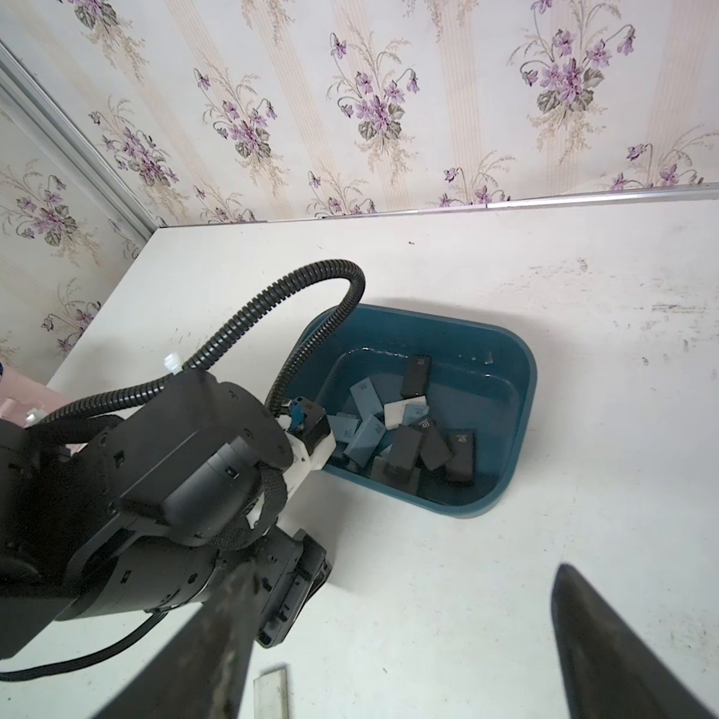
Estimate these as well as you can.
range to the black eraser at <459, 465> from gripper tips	0.282 meters
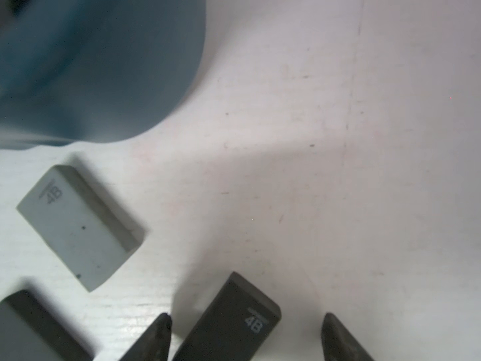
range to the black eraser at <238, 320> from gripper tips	0.008 meters
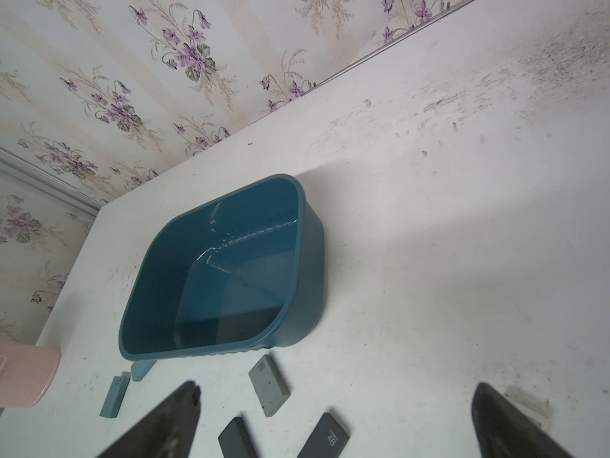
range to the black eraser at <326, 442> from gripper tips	0.150 meters
